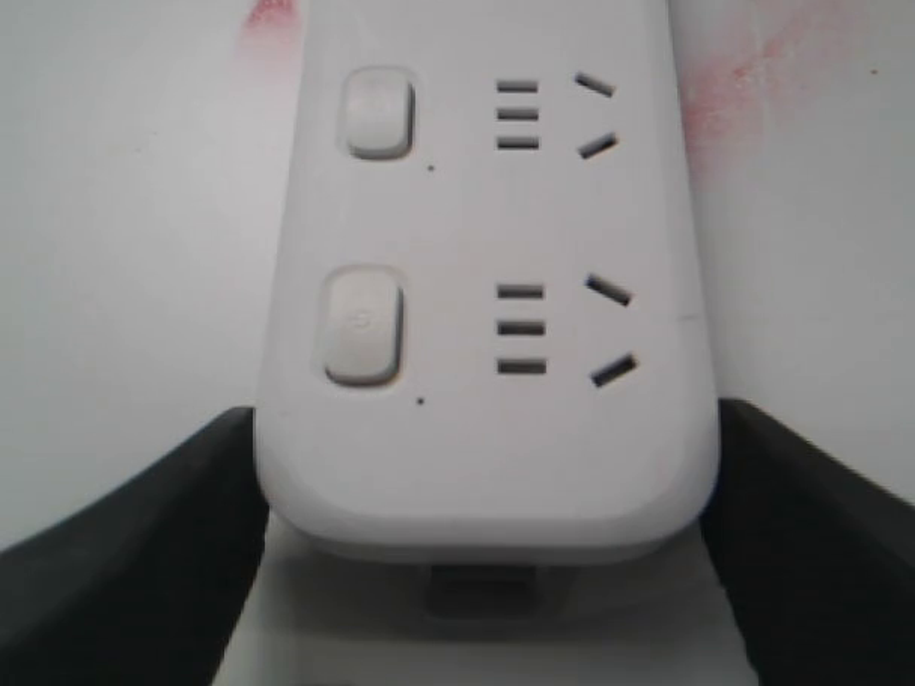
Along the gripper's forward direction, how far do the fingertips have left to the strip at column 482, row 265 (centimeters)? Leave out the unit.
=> 0.5
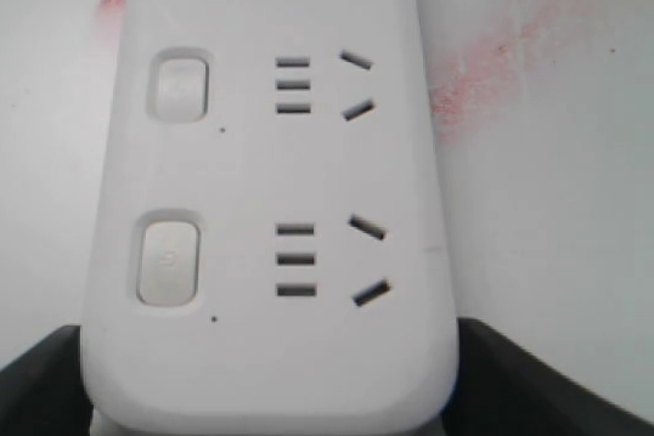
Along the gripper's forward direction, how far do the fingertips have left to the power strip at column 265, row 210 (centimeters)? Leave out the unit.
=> 0.5
